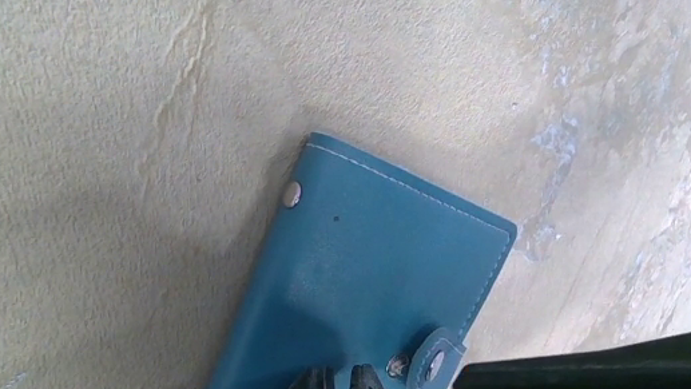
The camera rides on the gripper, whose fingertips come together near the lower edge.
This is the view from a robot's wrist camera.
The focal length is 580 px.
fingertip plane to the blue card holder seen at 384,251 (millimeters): 27
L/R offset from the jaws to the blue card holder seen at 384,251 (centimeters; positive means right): 1
